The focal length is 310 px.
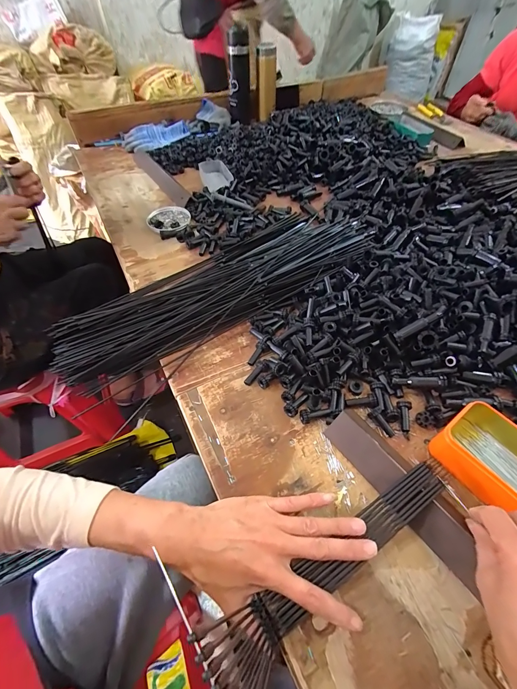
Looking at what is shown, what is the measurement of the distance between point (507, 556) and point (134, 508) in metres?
0.323

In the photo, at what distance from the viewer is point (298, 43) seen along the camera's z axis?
1.243m

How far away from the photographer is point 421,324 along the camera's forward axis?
1.394 feet

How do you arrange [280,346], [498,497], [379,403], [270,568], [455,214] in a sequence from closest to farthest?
[270,568] < [498,497] < [379,403] < [280,346] < [455,214]

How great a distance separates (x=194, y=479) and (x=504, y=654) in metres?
0.315

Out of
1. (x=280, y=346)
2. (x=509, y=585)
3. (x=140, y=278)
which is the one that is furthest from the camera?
(x=140, y=278)

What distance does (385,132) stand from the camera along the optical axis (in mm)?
897

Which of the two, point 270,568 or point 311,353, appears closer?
point 270,568

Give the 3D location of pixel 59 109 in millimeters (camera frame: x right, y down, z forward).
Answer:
(-961, -1134, 1506)

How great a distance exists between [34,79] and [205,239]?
1.756m

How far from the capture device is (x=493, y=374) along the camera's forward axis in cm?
41.4

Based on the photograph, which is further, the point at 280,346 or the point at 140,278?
the point at 140,278

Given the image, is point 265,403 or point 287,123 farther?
point 287,123

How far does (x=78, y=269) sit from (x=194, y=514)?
2.324 ft

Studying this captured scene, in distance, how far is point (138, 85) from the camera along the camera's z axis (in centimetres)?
176.7

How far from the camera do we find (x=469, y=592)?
0.292 metres

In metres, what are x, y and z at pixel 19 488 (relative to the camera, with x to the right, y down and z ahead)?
(-0.248, 0.150, 0.324)

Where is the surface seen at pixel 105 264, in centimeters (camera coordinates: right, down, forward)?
(-39.1, -20.4, 79.7)

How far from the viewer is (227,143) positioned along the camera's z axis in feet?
2.629

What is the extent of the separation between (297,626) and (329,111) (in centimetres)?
116.9

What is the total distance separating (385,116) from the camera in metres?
0.990

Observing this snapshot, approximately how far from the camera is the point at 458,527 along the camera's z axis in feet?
1.006

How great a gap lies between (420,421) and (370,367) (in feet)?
0.296
